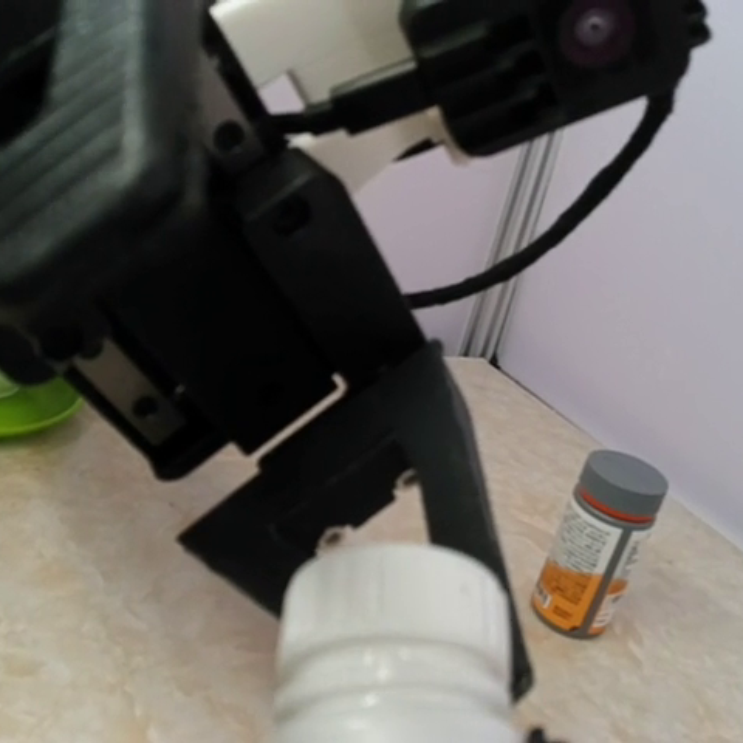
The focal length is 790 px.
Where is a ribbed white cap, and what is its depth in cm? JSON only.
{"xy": [393, 635], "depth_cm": 8.5}
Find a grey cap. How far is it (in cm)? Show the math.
Pixel: (624, 483)
Endpoints: (585, 464), (661, 502)
Size in pixels = √((661 - 585)² + (502 - 464)²) = 85 px
Physical size ≈ 4.9 cm
Distance = focal length × physical size / size in pixels = 790 × 4.9 / 85 = 45.5 cm
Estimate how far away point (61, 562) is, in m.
0.415
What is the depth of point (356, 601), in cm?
8.9
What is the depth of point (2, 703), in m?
0.315
